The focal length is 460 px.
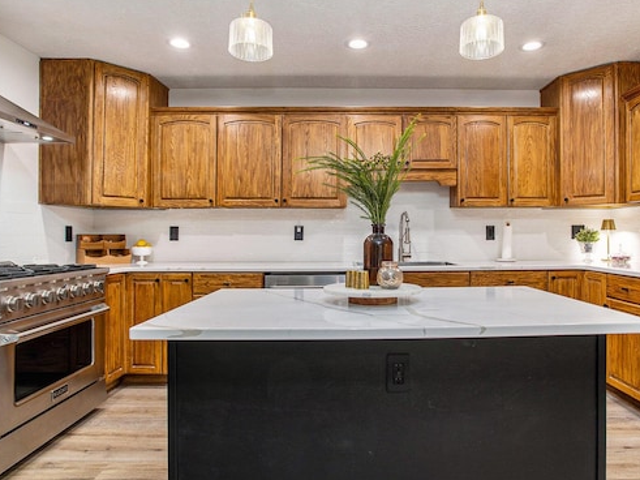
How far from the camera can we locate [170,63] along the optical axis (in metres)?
3.62

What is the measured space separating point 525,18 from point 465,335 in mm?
2385

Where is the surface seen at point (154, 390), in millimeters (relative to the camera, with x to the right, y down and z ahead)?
(-1218, 1117, 3516)

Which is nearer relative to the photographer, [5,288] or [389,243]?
[389,243]

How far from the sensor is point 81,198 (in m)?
3.50

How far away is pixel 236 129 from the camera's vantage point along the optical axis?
386 cm

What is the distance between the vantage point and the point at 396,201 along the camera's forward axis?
4.09 metres

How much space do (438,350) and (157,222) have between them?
10.9 ft

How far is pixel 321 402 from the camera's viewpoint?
1.44m

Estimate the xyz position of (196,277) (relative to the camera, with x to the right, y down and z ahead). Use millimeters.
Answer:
(-922, 279, 3538)

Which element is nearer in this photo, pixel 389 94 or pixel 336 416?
pixel 336 416

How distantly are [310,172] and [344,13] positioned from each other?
135 cm

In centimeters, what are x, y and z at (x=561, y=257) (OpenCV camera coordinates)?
(219, 16, 401)

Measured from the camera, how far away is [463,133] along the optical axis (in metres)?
3.75

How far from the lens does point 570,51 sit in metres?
3.18

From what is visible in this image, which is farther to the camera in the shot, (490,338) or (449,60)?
(449,60)

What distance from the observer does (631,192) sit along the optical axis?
128 inches

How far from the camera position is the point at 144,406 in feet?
10.4

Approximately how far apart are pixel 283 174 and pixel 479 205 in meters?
1.66

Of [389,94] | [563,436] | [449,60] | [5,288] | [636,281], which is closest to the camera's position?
[563,436]

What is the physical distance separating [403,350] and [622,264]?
9.33 ft

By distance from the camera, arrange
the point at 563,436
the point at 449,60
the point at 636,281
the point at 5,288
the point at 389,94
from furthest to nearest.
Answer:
1. the point at 389,94
2. the point at 449,60
3. the point at 636,281
4. the point at 5,288
5. the point at 563,436

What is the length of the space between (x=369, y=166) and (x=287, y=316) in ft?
2.02
